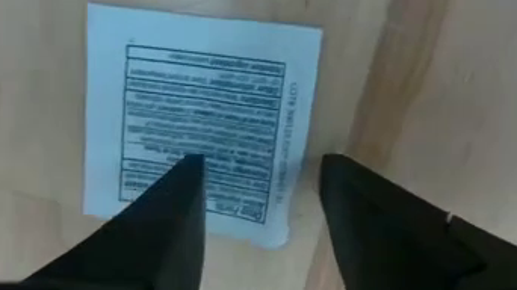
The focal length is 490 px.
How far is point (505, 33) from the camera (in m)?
0.08
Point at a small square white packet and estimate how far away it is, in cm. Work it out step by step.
Position in the image: (201, 115)
Edge pixels: (85, 114), (306, 139)
Span in the image = √((306 - 85)² + (139 - 114)²) = 222 px
Physical span ≈ 4.2 cm
Distance from the camera = focal length × physical span / span in the image = 490 × 4.2 / 222 = 9.3 cm
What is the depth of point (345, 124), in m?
0.09
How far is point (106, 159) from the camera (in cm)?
9.6
